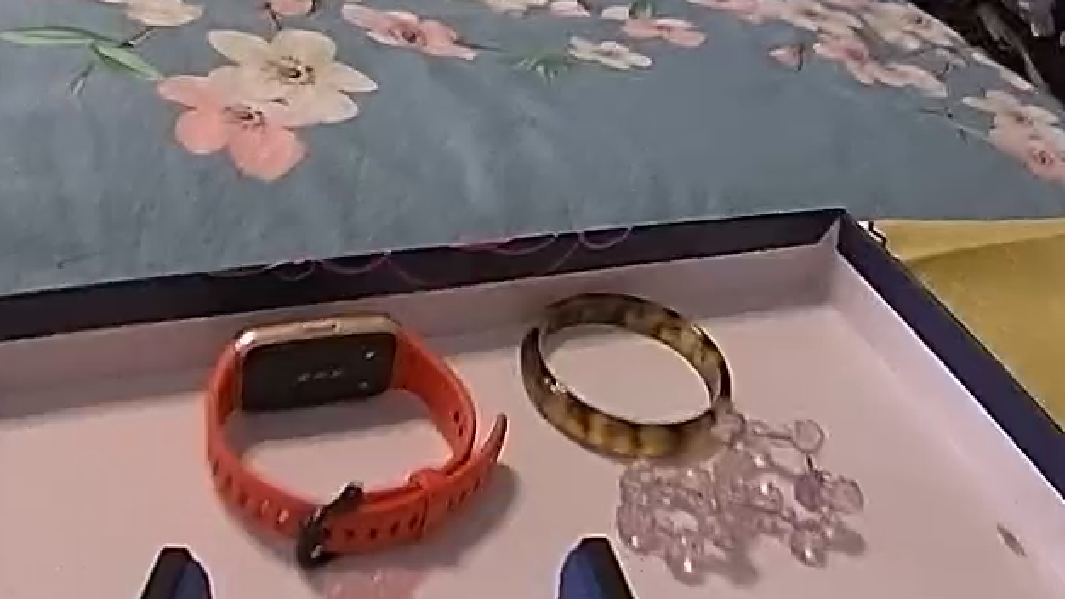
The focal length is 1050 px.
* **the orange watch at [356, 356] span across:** 6.7cm
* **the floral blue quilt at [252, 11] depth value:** 62.4cm
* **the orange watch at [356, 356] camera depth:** 26.7cm
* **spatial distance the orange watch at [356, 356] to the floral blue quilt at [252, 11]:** 41.3cm
